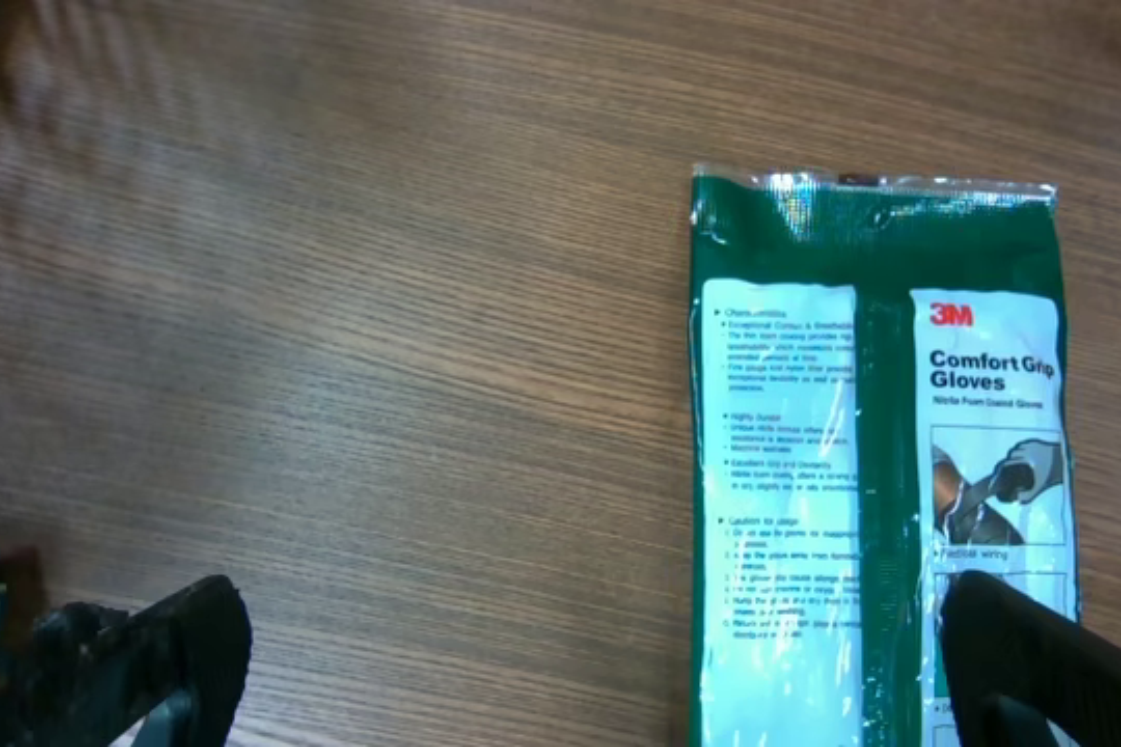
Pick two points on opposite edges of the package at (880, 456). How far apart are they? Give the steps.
Actual size ~ 12.8 cm
Edges: (697, 457), (1068, 455)
Size in pixels = sqrt((1068 - 697)**2 + (457 - 455)**2) = 371 px
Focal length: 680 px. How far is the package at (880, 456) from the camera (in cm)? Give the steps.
Distance = focal length * actual size / size in pixels = 680 * 12.8 / 371 = 23.5 cm
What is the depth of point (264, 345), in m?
0.23
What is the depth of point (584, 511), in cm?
23.0
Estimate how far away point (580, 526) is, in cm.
22.9
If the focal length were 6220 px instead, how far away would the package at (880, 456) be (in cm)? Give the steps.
Distance = focal length * actual size / size in pixels = 6220 * 12.8 / 371 = 214.6 cm
